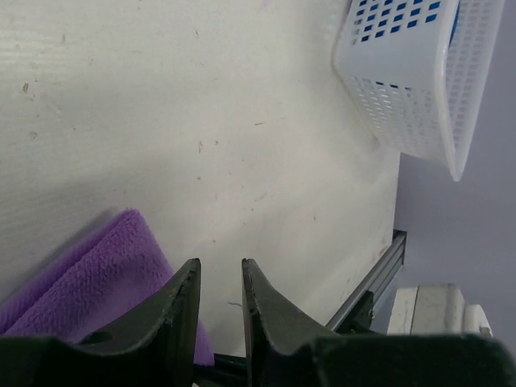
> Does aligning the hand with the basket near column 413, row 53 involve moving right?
Yes
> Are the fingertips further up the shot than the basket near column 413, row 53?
No.
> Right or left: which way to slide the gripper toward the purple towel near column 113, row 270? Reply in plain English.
In this image, the purple towel sits on the gripper's left.
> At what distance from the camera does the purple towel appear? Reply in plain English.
Measured from the camera, the purple towel is 172 mm away.
